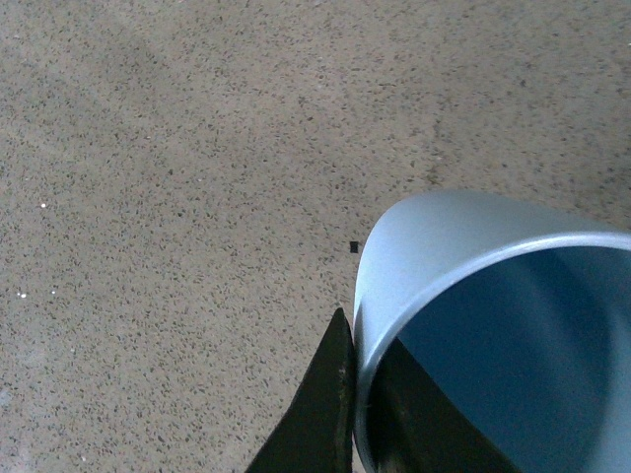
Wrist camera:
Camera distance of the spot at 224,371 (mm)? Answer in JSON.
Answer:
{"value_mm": 251}
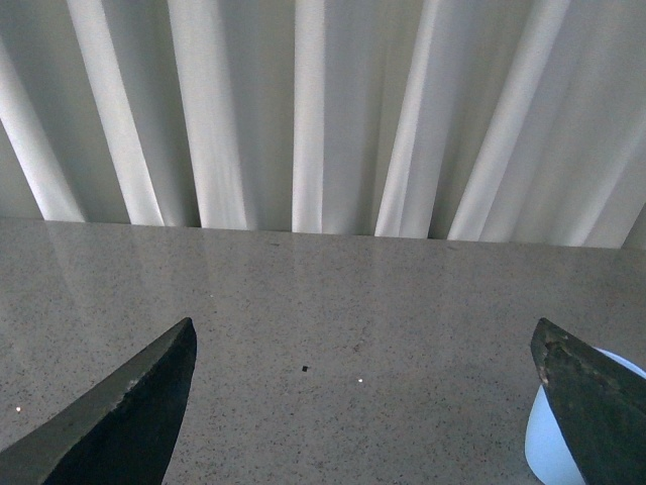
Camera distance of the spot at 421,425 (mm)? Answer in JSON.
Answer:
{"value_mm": 366}
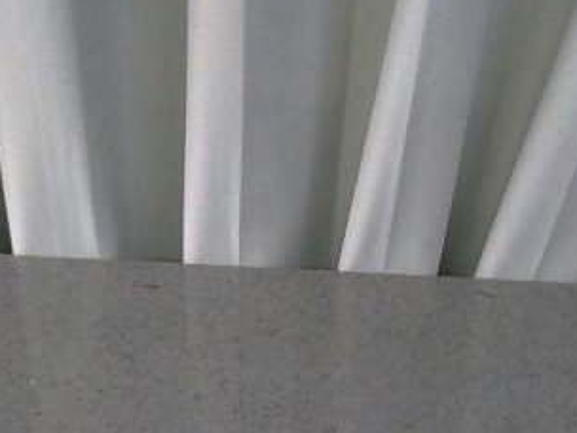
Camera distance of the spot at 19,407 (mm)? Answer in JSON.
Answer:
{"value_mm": 470}
